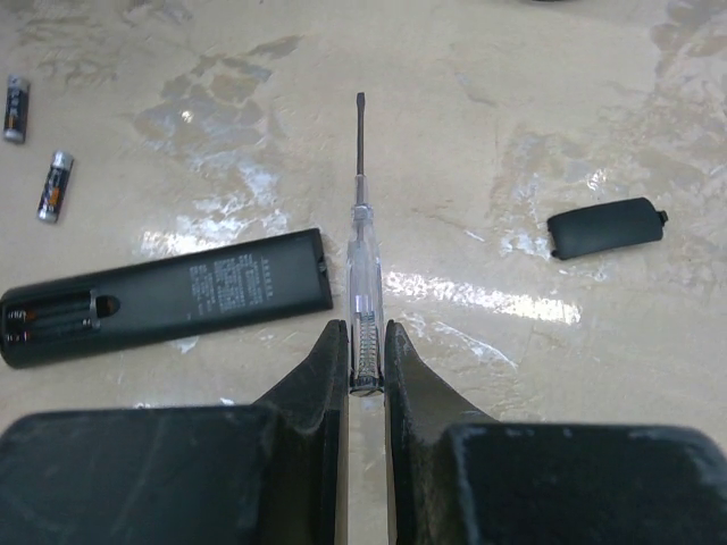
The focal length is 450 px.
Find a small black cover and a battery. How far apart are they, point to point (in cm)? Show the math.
Small black cover: pixel (599, 227), depth ≈ 24.5 cm
Battery: pixel (53, 192), depth ≈ 26.6 cm
Difference in the image plane ≈ 31.8 cm
Depth difference = 26.6 − 24.5 = 2.1 cm
Distance = √(difference in the image plane² + depth difference²) = √(31.8² + 2.1²) = 31.9 cm
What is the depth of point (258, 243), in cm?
24.5
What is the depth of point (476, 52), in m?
0.275
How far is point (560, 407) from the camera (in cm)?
23.9
